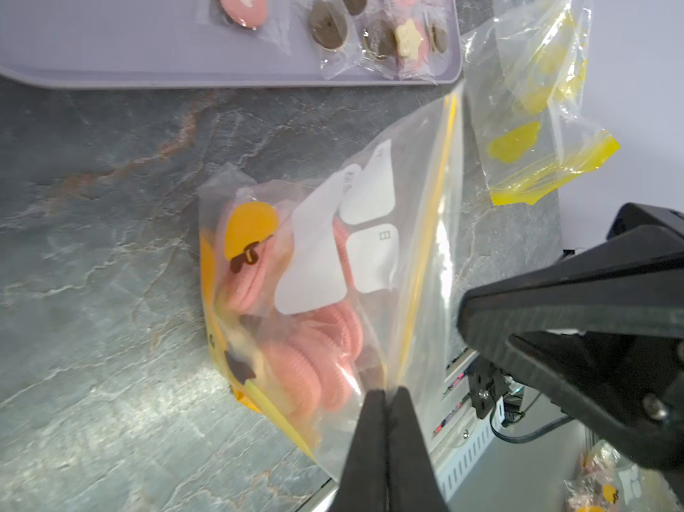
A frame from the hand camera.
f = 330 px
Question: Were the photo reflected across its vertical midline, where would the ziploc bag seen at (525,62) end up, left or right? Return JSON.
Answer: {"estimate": "left"}

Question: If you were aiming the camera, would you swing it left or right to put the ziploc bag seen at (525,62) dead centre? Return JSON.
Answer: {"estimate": "right"}

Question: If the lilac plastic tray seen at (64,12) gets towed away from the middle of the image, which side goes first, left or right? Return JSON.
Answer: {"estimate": "left"}

